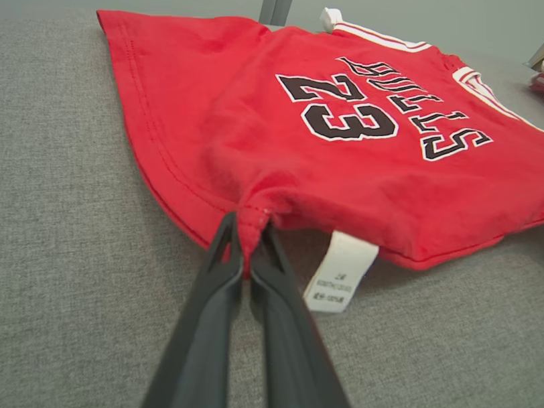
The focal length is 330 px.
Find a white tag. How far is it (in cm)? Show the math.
Location: (350, 256)
Edge pixels: (322, 311), (357, 238)
Size in the image = √((357 - 322)² + (311 - 238)²) = 81 px
Physical size ≈ 4.0 cm
Depth = focal length × physical size / size in the image = 330 × 4.0 / 81 = 16.3 cm
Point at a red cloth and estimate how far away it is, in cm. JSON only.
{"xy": [383, 154], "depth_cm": 22.7}
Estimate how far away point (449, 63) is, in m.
0.385
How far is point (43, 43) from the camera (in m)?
0.258
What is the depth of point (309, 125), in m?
0.232
